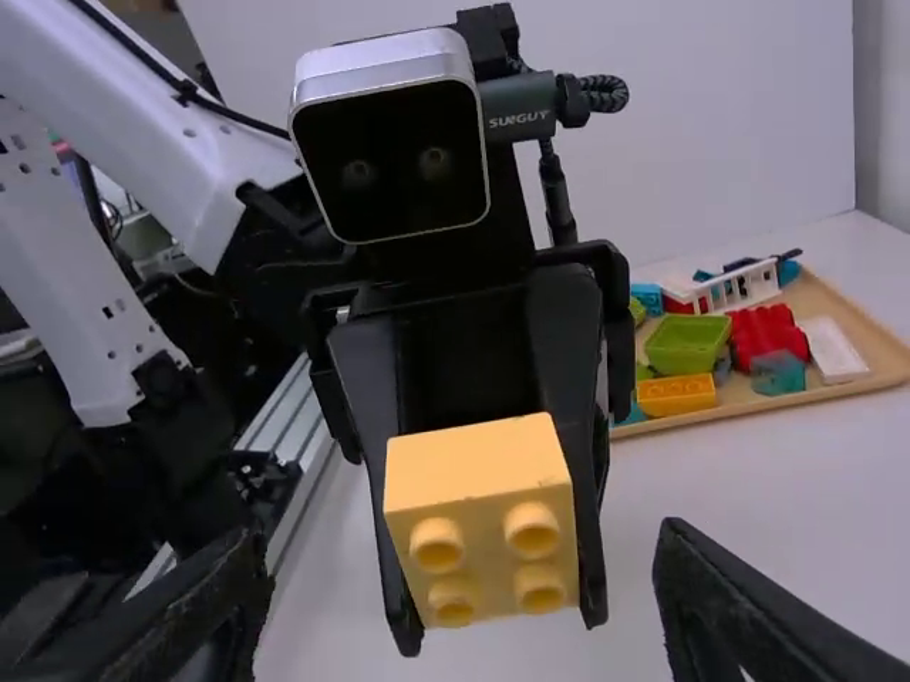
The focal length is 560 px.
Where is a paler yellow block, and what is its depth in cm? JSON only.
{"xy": [478, 510], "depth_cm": 9.1}
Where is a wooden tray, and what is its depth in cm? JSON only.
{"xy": [811, 297], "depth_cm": 58.2}
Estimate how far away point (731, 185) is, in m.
0.740
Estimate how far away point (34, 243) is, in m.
0.314
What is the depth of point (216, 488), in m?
0.420
